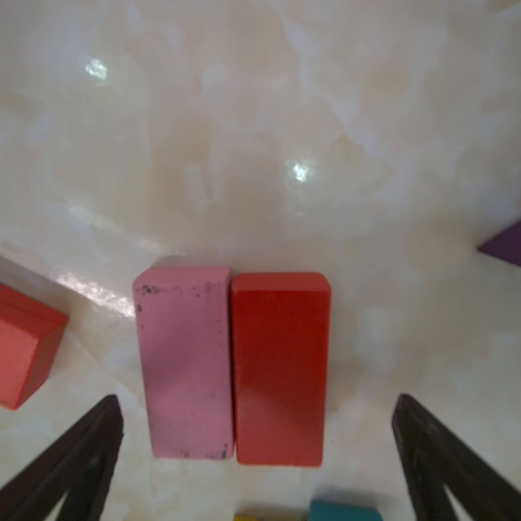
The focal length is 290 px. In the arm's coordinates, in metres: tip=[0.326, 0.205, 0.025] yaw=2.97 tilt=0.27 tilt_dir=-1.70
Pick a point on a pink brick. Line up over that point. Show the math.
Pink brick: pixel (183, 360)
Going straight down, the gripper lands at: (258, 416)
Offset right in the image ~ -0.024 m
Offset up in the image ~ 0.019 m
Image right, in the arm's axes = (cos(yaw), sin(yaw)) = (cos(2.97), sin(2.97)) = (-0.985, 0.171)
Image up, in the arm's axes = (-sin(yaw), cos(yaw)) = (-0.171, -0.985)
Move = offset right * image right + offset up * image up = -0.024 * (-0.985, 0.171) + 0.019 * (-0.171, -0.985) = (0.020, -0.023) m
Goal = tip + move = (0.326, 0.205) + (0.020, -0.023) = (0.346, 0.182) m
Distance to move = sqrt(0.020**2 + (-0.023)**2) = 0.030 m
Already lined up (within 0.02 m)? 0.030 >= 0.02, so no
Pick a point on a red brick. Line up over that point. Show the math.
Red brick: pixel (281, 365)
Going straight down, the gripper lands at: (258, 416)
Offset right in the image ~ 0.007 m
Offset up in the image ~ 0.018 m
Image right, in the arm's axes = (cos(yaw), sin(yaw)) = (cos(2.97), sin(2.97)) = (-0.985, 0.171)
Image up, in the arm's axes = (-sin(yaw), cos(yaw)) = (-0.171, -0.985)
Move = offset right * image right + offset up * image up = 0.007 * (-0.985, 0.171) + 0.018 * (-0.171, -0.985) = (-0.010, -0.017) m
Goal = tip + move = (0.326, 0.205) + (-0.010, -0.017) = (0.316, 0.188) m
Distance to move = sqrt((-0.010)**2 + (-0.017)**2) = 0.01972 m
Already lined up (within 0.02 m)? 0.01972 < 0.02, so yes
